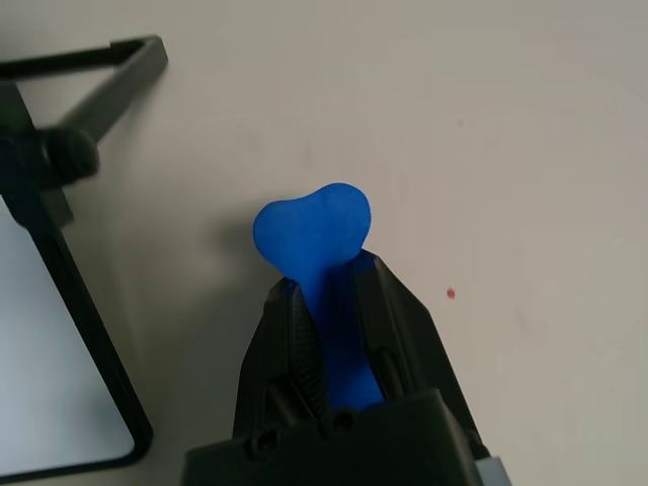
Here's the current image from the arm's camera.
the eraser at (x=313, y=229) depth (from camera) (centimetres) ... 12.3
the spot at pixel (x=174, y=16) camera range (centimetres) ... 18.4
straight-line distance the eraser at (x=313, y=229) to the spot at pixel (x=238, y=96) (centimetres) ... 9.3
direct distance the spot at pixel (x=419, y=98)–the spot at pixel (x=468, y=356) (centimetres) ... 12.0
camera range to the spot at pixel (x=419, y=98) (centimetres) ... 18.5
